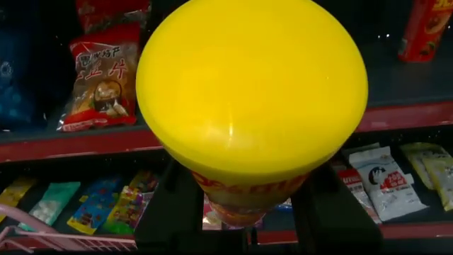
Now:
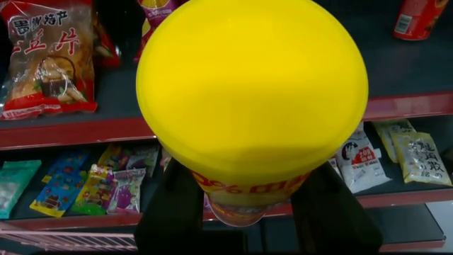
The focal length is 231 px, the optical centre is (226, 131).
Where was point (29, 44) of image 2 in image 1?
[89, 72]
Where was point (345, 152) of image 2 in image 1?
[372, 177]
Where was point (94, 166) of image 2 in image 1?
[125, 188]
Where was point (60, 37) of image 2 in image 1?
[113, 66]
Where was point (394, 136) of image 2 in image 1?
[427, 161]
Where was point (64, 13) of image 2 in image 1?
[117, 48]
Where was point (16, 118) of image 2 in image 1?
[72, 130]
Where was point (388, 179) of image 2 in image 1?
[424, 206]
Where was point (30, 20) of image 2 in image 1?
[92, 55]
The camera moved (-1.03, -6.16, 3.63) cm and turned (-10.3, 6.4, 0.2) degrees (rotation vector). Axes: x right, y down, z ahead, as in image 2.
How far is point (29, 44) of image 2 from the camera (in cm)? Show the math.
Match in image 1: (89, 72)
Lens distortion: small
Corrected for the turn = (89, 72) rotated by (10.3, -6.4, -0.2) degrees = (40, 19)
Disparity in y = 19 - 44 = -25 px
Pixels from centre = 19 - 131 = -112 px
Depth = (focal length · move down - pixels from centre · move ahead) / disparity = (231 · (-6.16) - (-112) · 3.63) / (-25) = (-1422.96 - (-406.56)) / (-25) = -1016.4 / (-25) = 40.7 cm
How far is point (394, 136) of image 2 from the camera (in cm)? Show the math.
Match in image 1: (427, 161)
Lens distortion: small
Corrected for the turn = (427, 161) rotated by (10.3, -6.4, -0.2) degrees = (384, 118)
Disparity in y = 118 - 136 = -18 px
Pixels from centre = 118 - 131 = -13 px
Depth = (focal length · move down - pixels from centre · move ahead) / disparity = (231 · (-6.16) - (-13) · 3.63) / (-18) = (-1422.96 - (-47.19)) / (-18) = -1375.77 / (-18) = 76.4 cm
